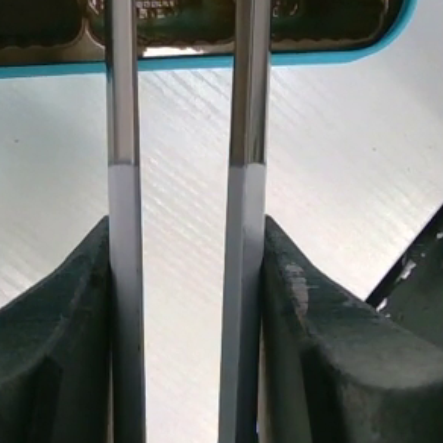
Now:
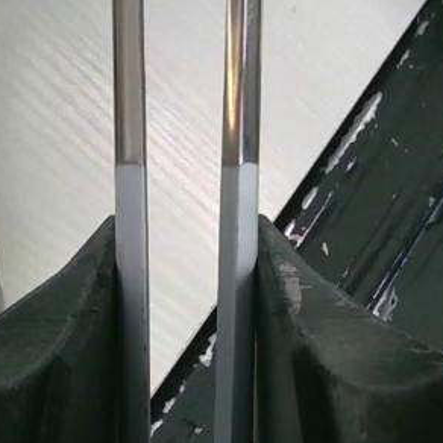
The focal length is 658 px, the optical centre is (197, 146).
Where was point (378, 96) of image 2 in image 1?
hidden
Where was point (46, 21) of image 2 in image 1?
out of view
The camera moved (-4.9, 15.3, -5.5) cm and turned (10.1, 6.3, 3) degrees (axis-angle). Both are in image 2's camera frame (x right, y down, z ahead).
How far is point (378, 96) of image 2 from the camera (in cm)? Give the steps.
Same point in image 1: hidden, so can't triangulate
Estimated depth ~ 31.2 cm
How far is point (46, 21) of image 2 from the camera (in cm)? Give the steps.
Same point in image 1: out of view, so can't triangulate
Estimated depth ~ 25.2 cm
